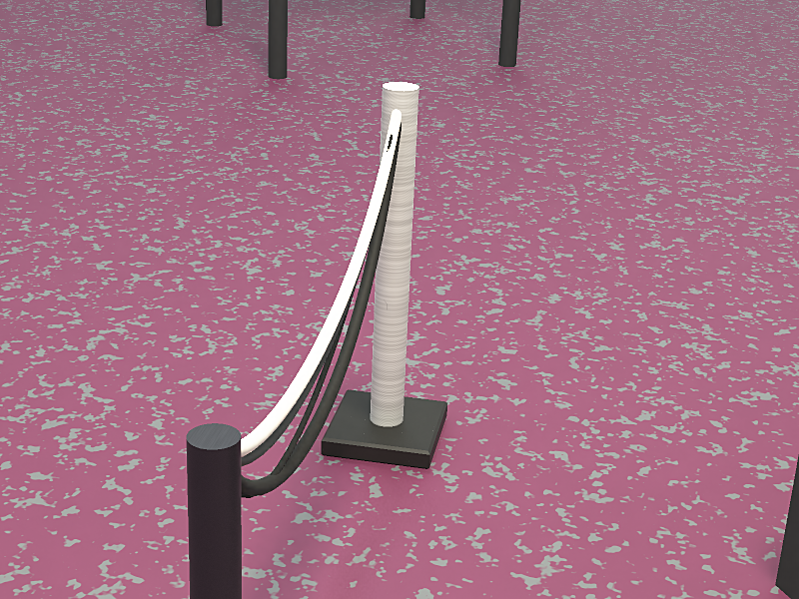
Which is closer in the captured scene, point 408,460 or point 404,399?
point 408,460

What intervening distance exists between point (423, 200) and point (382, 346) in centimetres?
57.0

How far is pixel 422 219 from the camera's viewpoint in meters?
1.459

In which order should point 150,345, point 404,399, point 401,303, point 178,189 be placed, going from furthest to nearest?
point 178,189, point 150,345, point 404,399, point 401,303

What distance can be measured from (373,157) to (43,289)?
0.539 metres

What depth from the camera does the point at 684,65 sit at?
219.8 cm

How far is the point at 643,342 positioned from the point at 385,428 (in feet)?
0.995

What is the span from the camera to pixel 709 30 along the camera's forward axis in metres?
2.471

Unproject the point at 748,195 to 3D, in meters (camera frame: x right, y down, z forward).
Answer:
(0.409, -0.122, 1.583)

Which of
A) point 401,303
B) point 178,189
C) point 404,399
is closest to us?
point 401,303

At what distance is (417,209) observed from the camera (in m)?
1.489

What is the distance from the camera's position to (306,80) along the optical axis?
2.002 metres

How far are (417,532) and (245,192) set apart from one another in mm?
709

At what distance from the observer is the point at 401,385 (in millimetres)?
985

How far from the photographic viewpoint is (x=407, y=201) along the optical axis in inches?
36.50

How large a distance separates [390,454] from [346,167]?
2.322 feet

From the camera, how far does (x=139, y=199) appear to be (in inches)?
58.29

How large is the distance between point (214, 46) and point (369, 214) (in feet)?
4.625

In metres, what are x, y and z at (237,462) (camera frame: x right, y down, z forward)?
(-0.067, 0.067, 0.554)

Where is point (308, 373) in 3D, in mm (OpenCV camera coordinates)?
(-48, 39, 707)

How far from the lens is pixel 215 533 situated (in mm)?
560

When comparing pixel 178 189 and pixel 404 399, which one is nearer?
pixel 404 399
